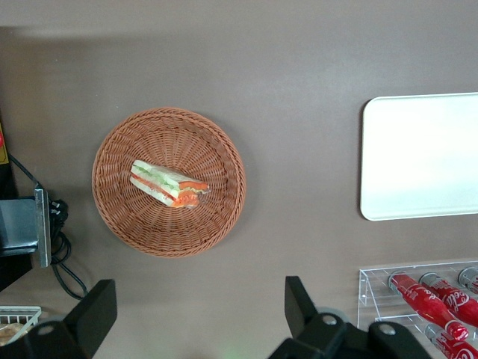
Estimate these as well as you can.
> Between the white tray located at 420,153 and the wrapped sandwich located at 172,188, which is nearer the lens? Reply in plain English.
That would be the wrapped sandwich.
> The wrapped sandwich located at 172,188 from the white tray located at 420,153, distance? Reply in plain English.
Close to 52.8 cm.
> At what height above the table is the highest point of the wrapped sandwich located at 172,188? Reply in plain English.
It reaches 11.8 cm.
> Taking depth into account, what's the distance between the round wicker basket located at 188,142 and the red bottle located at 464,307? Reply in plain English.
Just about 62.9 cm.
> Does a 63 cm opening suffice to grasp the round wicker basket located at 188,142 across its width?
yes
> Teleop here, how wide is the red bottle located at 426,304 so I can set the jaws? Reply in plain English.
I'd say 4.8 cm.
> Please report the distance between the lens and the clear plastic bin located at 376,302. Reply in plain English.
It's about 68.4 cm away.
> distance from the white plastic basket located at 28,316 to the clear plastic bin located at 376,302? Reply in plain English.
79.1 cm
